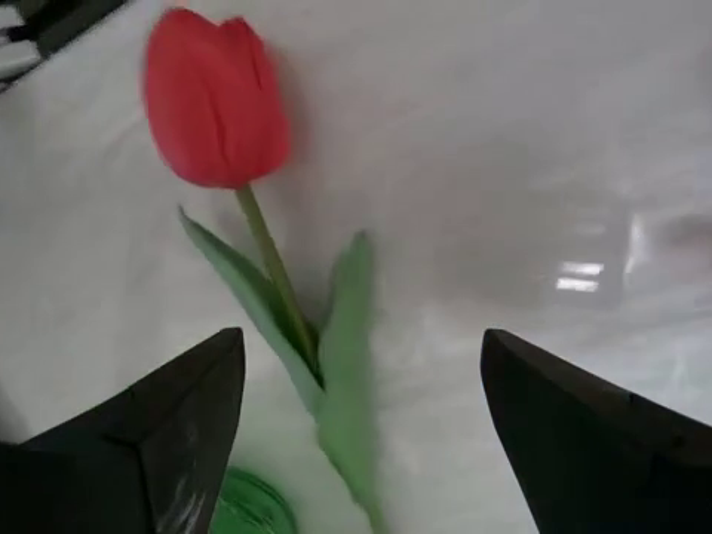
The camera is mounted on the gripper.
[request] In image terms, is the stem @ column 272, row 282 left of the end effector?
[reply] yep
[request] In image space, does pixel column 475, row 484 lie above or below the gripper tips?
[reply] below
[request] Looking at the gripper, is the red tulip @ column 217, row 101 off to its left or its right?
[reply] left
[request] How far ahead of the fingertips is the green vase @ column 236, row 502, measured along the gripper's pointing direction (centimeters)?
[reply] about 3.8 cm
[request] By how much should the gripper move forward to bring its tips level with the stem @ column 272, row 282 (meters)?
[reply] about 0.046 m
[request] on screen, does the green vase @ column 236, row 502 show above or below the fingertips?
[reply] below
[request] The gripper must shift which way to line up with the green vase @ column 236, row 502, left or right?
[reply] left
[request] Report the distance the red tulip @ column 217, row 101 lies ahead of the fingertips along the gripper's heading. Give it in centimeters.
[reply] about 3.3 cm
